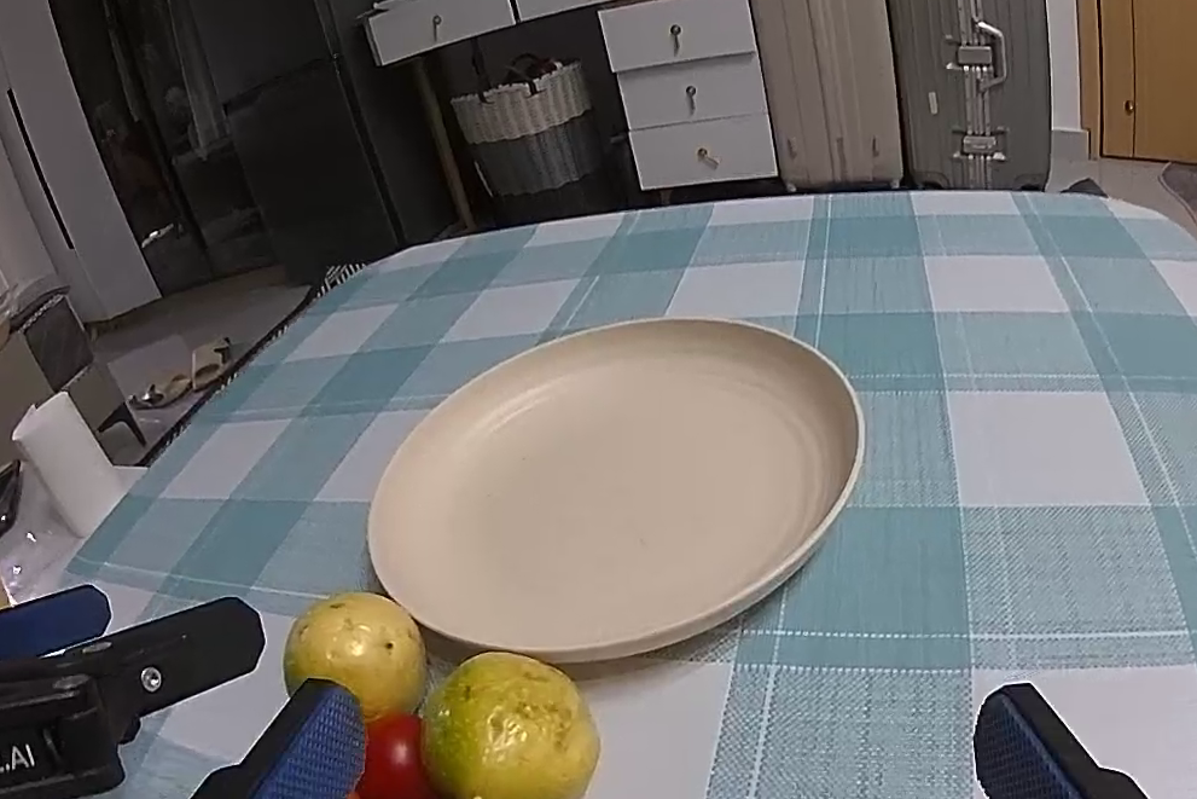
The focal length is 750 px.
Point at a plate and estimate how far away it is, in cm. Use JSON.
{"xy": [619, 487], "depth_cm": 31.5}
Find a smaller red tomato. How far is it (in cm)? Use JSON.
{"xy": [396, 788], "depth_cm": 19.0}
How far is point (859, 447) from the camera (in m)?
0.26
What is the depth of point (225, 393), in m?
0.50
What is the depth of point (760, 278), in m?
0.45
